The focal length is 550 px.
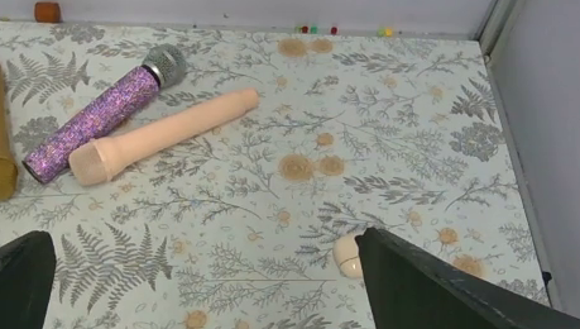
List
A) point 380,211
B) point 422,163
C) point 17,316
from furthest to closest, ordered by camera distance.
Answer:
point 422,163
point 380,211
point 17,316

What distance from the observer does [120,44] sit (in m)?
0.732

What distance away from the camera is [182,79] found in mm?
701

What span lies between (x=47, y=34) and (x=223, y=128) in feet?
1.001

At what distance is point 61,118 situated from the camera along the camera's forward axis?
0.645 metres

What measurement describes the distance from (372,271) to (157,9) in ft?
2.291

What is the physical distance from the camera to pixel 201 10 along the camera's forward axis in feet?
2.522

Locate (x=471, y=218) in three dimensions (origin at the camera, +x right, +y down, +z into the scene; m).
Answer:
(0.189, 0.057, 0.611)

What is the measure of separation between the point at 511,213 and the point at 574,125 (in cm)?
10.8

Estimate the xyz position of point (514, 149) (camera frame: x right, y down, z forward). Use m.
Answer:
(0.269, -0.017, 0.709)

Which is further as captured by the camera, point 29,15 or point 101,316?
point 29,15

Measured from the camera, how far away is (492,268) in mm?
577

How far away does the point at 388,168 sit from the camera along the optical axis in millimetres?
641

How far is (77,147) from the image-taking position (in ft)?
1.925

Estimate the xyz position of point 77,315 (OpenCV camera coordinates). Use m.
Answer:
(-0.204, 0.146, 0.501)

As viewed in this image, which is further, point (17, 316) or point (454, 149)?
point (454, 149)

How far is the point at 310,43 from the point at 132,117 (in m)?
0.265

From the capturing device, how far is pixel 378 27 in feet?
2.630

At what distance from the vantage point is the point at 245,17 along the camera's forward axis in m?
0.780

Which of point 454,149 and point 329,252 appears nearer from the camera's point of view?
point 329,252

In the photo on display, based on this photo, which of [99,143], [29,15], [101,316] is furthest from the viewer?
[29,15]

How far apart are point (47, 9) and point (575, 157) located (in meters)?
0.680

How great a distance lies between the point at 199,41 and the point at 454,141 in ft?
1.163
